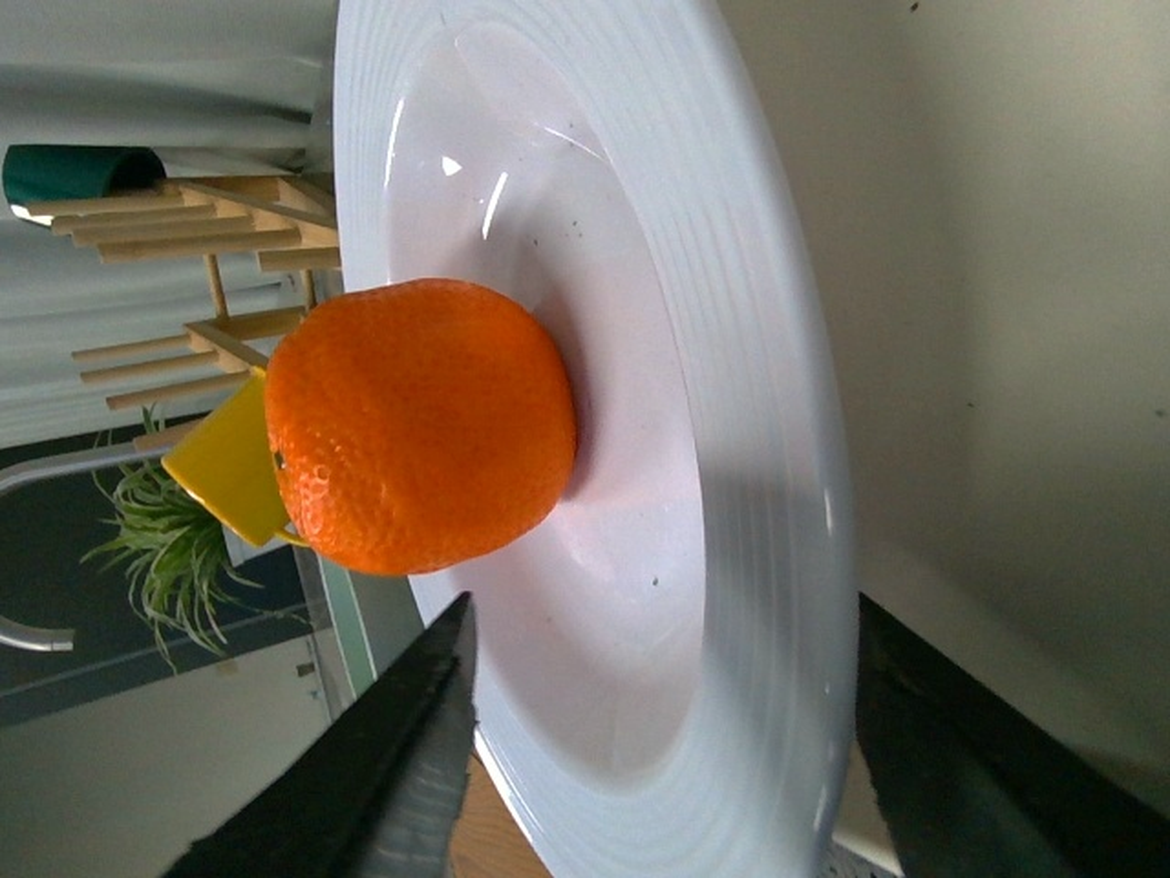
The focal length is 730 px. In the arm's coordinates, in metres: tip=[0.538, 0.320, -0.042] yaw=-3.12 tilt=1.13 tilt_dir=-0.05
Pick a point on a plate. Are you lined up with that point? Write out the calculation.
Plate: at (732, 366)
Spot straight below the gripper: (807, 561)
Offset right in the picture: about 0.010 m (measured parallel to the ground, though from here the point appears left of the landing spot)
Offset up in the picture: about 0.039 m
Picture right, in the arm's axes = (cos(yaw), sin(yaw)) = (cos(-3.12), sin(-3.12)) = (-1.000, -0.022)
Picture up, in the arm's axes = (-sin(yaw), cos(yaw)) = (0.022, -1.000)
Move = offset right * picture right + offset up * picture up = 0.010 * (-1.000, -0.022) + 0.039 * (0.022, -1.000) = (-0.009, -0.039) m
Target = tip + move = (0.538, 0.320) + (-0.009, -0.039) = (0.529, 0.281) m
Distance to move = sqrt((-0.009)^2 + (-0.039)^2) = 0.040 m
Lined up (within 0.02 m)? 0.040 >= 0.02, so no
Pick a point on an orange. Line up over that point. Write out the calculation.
Orange: at (423, 427)
Spot straight below the gripper: (807, 561)
Offset right in the picture: about -0.061 m
Offset up in the picture: about 0.005 m
Picture right, in the arm's axes = (cos(yaw), sin(yaw)) = (cos(-3.12), sin(-3.12)) = (-1.000, -0.022)
Picture up, in the arm's axes = (-sin(yaw), cos(yaw)) = (0.022, -1.000)
Move = offset right * picture right + offset up * picture up = -0.061 * (-1.000, -0.022) + 0.005 * (0.022, -1.000) = (0.061, -0.004) m
Target = tip + move = (0.538, 0.320) + (0.061, -0.004) = (0.599, 0.316) m
Distance to move = sqrt(0.061^2 + (-0.004)^2) = 0.061 m
Lined up before moving (within 0.02 m)? 0.061 >= 0.02, so no
